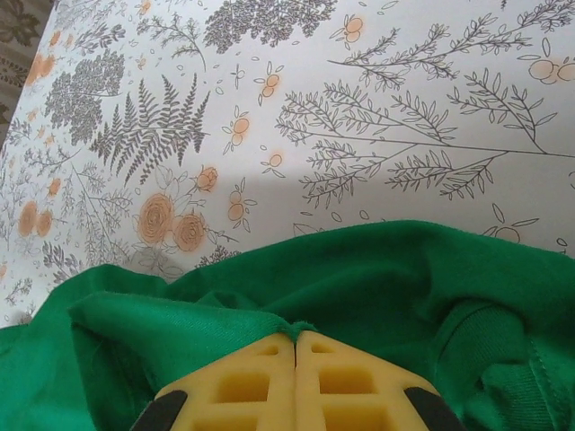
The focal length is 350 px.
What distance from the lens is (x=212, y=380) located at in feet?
0.22

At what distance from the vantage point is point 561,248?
0.14 meters

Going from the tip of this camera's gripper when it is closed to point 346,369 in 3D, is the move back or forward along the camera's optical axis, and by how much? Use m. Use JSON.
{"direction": "back", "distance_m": 0.022}

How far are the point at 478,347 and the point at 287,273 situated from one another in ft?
0.33

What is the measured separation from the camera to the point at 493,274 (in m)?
0.12

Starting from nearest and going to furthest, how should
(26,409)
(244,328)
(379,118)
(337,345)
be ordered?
(337,345) → (244,328) → (379,118) → (26,409)

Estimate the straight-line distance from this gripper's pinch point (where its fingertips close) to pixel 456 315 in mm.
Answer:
64

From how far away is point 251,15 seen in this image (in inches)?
10.27

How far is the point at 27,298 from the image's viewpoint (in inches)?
13.63

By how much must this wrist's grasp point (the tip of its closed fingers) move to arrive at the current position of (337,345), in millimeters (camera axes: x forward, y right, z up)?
(-12, 10, 5)

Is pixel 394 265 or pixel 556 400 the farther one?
pixel 394 265

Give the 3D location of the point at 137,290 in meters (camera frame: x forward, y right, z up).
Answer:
(0.234, -0.102, -0.050)

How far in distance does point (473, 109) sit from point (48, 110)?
0.45 m

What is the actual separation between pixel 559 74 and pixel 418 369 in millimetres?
139

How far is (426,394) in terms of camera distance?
0.06 metres

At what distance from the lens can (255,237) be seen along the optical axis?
0.22m

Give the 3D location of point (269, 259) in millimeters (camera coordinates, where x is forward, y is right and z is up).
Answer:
(198, -11, -25)

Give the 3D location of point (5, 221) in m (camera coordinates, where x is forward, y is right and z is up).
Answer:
(0.410, -0.336, -0.007)

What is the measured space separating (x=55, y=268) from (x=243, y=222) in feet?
0.74

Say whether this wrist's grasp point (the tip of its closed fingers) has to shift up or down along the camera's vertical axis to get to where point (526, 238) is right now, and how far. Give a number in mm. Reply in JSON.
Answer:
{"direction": "up", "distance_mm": 26}

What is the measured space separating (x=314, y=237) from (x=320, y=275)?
0.79 inches

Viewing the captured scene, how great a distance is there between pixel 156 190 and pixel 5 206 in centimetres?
27.8

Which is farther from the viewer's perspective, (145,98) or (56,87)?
(56,87)

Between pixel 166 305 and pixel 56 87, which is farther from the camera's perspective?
pixel 56 87

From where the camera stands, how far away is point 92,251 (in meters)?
0.30

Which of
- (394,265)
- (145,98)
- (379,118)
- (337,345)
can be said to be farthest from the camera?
(145,98)

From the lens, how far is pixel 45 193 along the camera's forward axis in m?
0.37
